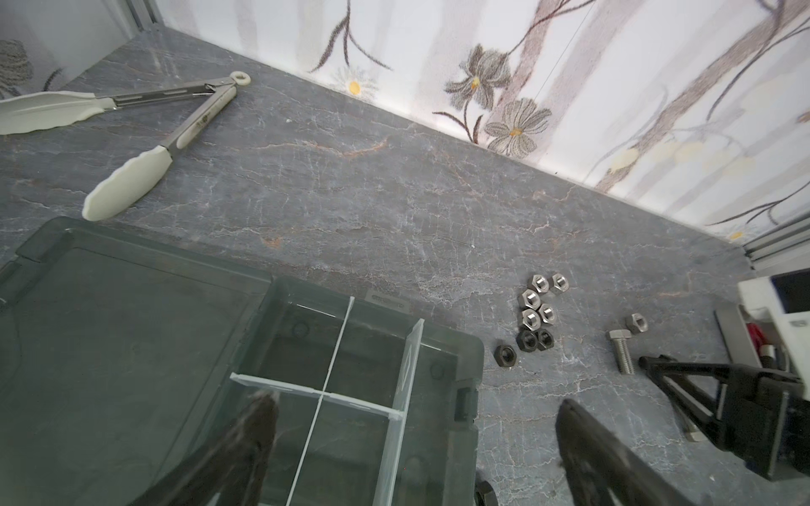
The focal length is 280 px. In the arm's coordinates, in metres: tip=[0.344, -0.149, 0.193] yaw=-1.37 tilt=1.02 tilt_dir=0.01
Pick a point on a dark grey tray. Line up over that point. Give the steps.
Dark grey tray: pixel (465, 438)
Spot straight below the gripper: (349, 422)
Offset right in the image ≈ 0.094 m
Offset up in the image ≈ -0.012 m
Image right, in the arm's axes = (cos(yaw), sin(yaw)) = (cos(-1.37), sin(-1.37)) = (0.199, -0.980)
Image up, in the arm's axes = (-sin(yaw), cos(yaw)) = (0.980, 0.199)
Move = offset right · image right + offset up · image up = 0.094 · (0.199, -0.980) + (-0.012) · (0.980, 0.199) = (0.007, -0.095) m
New position = tip + move = (0.344, -0.149) + (0.007, -0.095) = (0.351, -0.244) m
Length of the move = √(0.007² + (-0.095)²) = 0.095 m
Lined up to begin with (within 0.02 m)? 0.095 ≥ 0.02, so no
